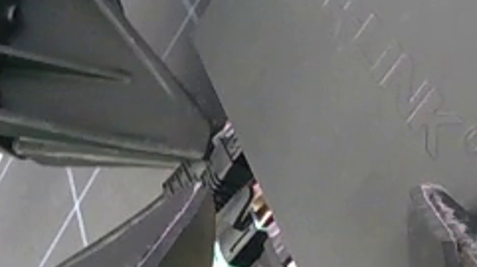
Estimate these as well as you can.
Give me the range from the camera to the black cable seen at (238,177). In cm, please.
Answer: Estimated at 23.3 centimetres.
